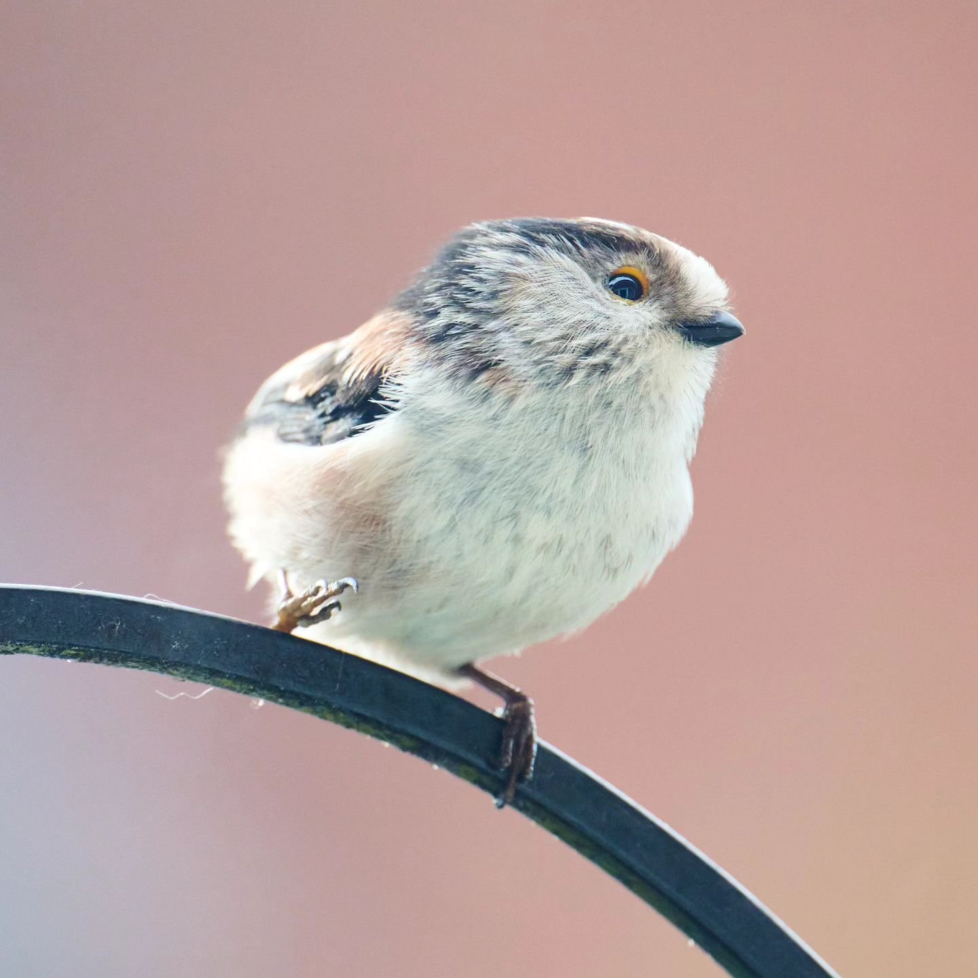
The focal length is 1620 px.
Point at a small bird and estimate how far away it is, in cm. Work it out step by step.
Position in the image: (483, 453)
Endpoints: (282, 629), (698, 257)
Apparent size = √((698 - 282)² + (629 - 257)²) = 558 px
Physical size ≈ 5.9 cm
Distance from the camera = focal length × physical size / apparent size = 1620 × 5.9 / 558 = 17.1 cm
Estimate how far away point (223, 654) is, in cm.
14.2
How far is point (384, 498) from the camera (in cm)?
16.5
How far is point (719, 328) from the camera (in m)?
0.174
